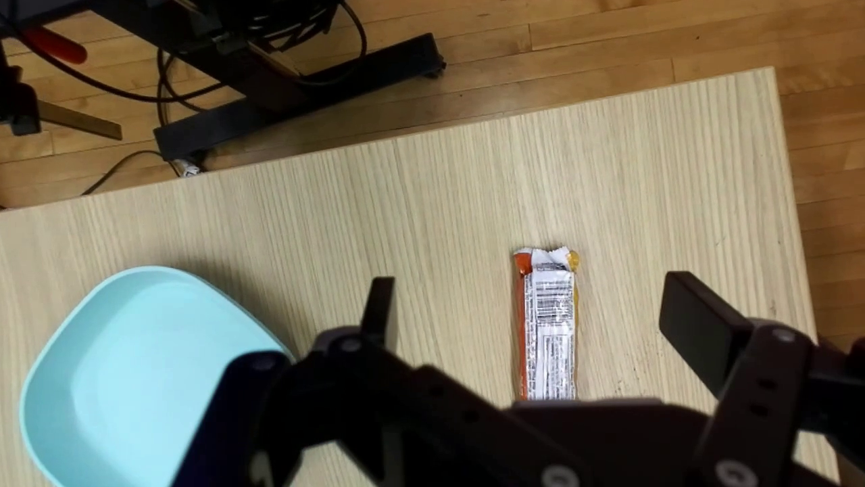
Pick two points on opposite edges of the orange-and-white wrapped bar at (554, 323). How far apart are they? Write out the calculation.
Real size: about 4.1 cm
Edge pixels: (517, 324), (575, 323)
Apparent size = sqrt((575 - 517)^2 + (324 - 323)^2) = 58 px
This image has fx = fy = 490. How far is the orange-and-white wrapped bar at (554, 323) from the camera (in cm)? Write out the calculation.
Distance from the camera = focal length * real size / apparent size = 490 * 4.1 / 58 = 34.6 cm
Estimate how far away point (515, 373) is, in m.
0.37
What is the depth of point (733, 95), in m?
0.36
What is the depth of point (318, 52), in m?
1.09
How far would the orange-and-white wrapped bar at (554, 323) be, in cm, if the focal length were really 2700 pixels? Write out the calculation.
Distance from the camera = focal length * real size / apparent size = 2700 * 4.1 / 58 = 190.9 cm
